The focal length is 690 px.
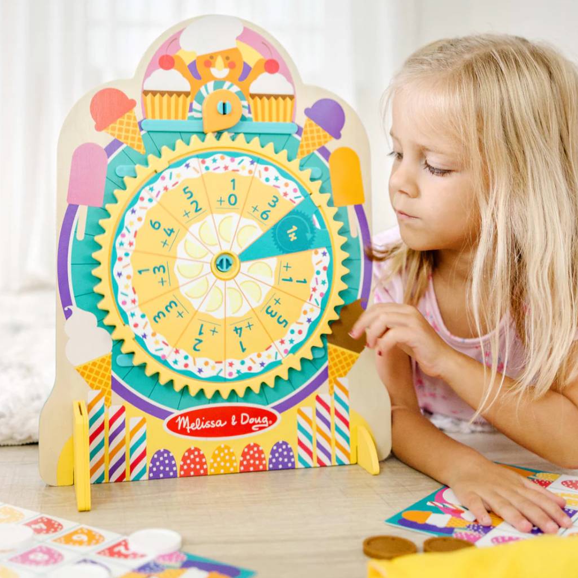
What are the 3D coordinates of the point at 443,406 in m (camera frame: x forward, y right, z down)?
(1.14, 0.25, 0.19)

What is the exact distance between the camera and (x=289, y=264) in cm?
83

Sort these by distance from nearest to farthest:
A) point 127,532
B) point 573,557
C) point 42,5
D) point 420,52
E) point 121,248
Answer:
1. point 573,557
2. point 127,532
3. point 121,248
4. point 420,52
5. point 42,5

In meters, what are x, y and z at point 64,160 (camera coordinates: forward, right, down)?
(0.76, -0.25, -0.14)

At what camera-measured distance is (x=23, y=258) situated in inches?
103

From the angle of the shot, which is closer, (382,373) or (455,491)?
(455,491)

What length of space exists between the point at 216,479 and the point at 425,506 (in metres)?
0.23

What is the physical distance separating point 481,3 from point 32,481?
2661mm

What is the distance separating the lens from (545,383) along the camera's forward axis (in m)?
0.86

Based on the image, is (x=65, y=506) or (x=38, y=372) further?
(x=38, y=372)

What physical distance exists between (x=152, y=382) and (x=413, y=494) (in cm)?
32

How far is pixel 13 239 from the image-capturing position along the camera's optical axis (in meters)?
2.61

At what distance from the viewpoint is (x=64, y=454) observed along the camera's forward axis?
2.48ft

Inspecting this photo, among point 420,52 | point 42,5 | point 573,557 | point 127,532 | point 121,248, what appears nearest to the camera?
point 573,557

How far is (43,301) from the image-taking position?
210 centimetres

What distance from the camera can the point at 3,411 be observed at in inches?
37.5

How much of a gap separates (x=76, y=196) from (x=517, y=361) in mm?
677

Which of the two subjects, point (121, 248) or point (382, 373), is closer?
point (121, 248)

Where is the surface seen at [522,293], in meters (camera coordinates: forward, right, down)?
(0.94, 0.32, 0.01)

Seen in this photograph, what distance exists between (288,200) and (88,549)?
439mm

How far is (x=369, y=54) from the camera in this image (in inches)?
112

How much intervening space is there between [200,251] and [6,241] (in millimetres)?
2054

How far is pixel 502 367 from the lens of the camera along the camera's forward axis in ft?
3.44
